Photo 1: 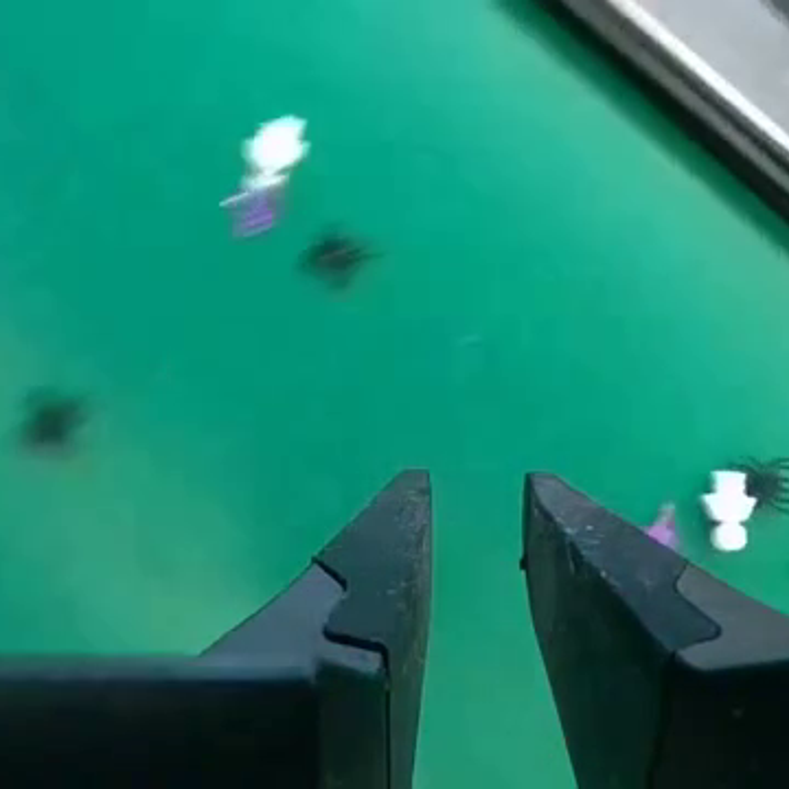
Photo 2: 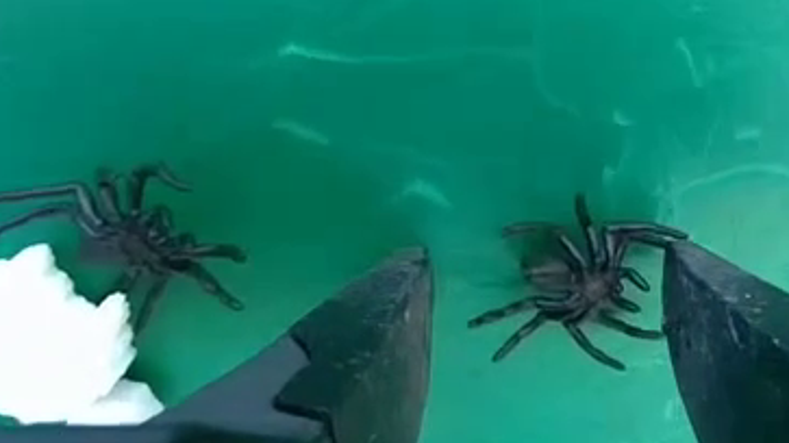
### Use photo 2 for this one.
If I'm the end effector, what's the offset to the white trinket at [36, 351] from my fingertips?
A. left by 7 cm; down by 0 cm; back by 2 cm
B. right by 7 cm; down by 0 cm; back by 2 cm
A

